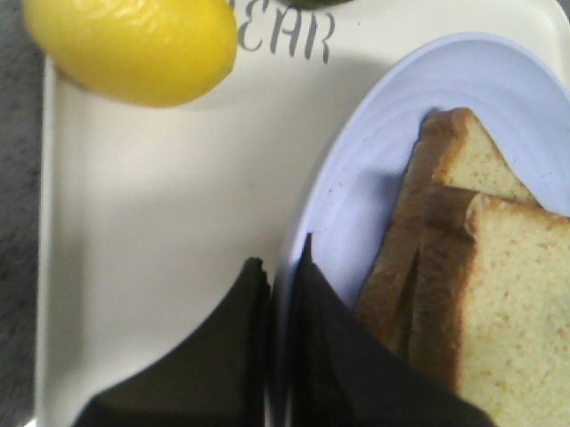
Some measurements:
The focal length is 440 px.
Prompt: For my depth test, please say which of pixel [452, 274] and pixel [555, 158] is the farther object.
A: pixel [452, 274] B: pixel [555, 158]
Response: B

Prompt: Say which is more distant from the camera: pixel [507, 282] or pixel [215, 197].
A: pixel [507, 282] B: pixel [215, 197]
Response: B

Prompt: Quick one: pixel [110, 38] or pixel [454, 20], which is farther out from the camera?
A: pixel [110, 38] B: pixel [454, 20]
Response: B

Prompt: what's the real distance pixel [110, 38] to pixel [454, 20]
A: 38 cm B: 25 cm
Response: B

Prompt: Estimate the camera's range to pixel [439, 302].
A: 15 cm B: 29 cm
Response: A

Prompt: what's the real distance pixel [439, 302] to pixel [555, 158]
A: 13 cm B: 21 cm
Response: A

